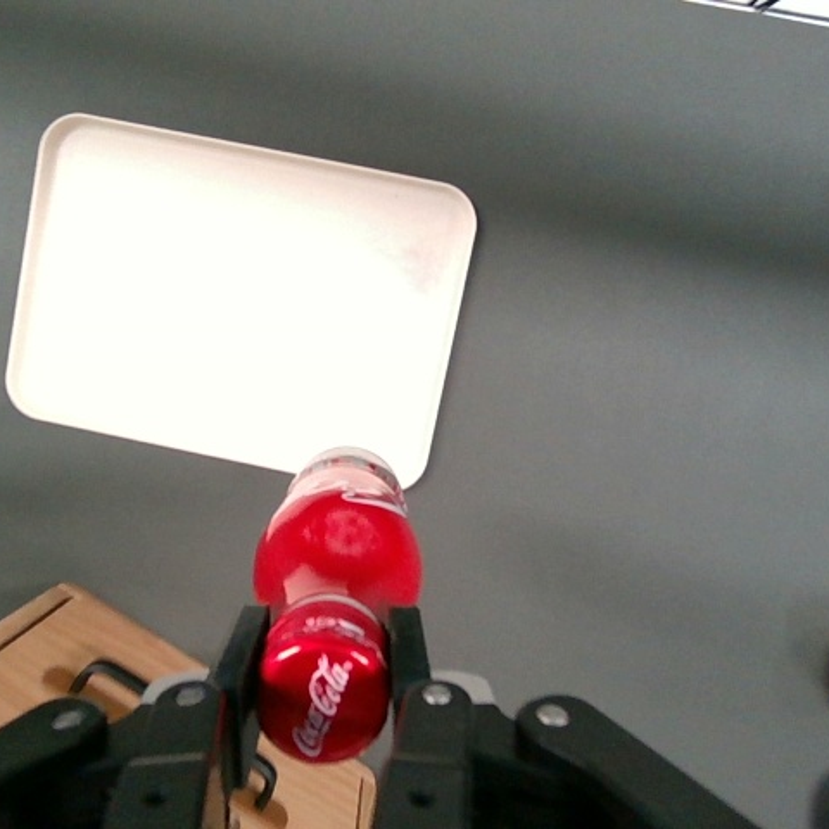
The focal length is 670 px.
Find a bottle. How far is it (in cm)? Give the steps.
Location: (337, 560)
Edges: (268, 604), (406, 604)
Span in the image = 406 - 268 = 138 px
Real span ≈ 3.6 cm
Distance = focal length · real span / span in the image = 670 · 3.6 / 138 = 17.5 cm
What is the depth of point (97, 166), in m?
0.570
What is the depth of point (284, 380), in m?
0.582
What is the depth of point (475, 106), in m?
0.554
